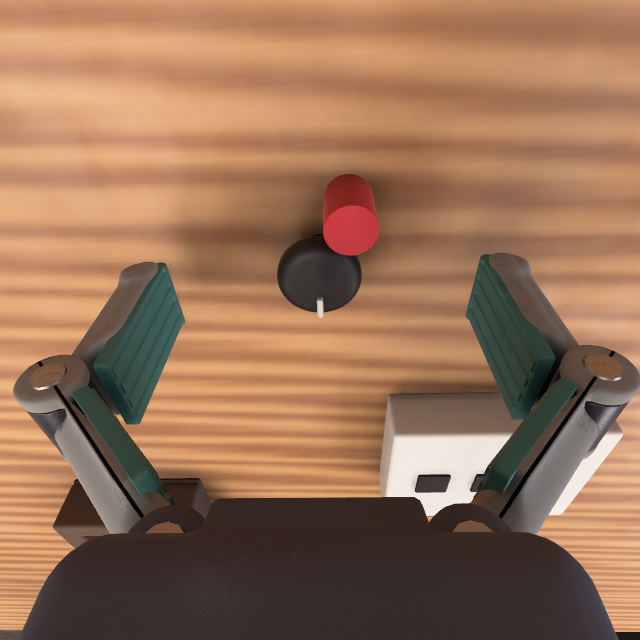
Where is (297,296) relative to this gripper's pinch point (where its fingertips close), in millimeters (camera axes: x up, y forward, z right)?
(-3, 1, -8)

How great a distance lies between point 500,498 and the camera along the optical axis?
0.076 m

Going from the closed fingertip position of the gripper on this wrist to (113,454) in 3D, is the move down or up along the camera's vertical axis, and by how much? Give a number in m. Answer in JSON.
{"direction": "down", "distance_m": 0.036}

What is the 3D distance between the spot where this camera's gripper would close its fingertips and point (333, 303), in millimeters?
7

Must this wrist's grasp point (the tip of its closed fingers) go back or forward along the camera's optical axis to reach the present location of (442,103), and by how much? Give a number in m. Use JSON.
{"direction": "back", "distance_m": 0.019}

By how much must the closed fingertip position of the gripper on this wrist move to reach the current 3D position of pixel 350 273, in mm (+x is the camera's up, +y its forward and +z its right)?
(4, -5, 9)

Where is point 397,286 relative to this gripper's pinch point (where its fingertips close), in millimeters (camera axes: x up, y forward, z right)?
(2, 23, 29)

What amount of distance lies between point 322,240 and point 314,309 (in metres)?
0.025

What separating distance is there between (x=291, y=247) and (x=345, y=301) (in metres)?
0.026

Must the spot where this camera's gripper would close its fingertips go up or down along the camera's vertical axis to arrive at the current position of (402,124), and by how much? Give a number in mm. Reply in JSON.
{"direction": "up", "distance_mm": 46}

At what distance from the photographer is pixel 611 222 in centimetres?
14.0

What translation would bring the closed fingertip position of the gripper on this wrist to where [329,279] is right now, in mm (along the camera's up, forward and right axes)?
(2, -3, 2)

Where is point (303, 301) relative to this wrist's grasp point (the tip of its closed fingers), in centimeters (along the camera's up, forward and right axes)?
(-0.4, 0.3, -0.6)

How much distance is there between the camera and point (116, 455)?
0.258 ft

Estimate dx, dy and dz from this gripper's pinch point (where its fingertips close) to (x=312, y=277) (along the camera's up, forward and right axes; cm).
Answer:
(0.3, -0.4, -0.3)

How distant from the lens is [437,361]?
0.611ft

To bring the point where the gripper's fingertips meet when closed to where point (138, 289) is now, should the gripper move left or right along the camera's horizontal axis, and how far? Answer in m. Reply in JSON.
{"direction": "left", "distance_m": 0.052}

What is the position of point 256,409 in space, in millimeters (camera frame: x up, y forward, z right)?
(-46, 211, -32)

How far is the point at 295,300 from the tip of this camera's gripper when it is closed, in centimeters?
1.0

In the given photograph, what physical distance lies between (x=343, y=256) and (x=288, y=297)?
24mm
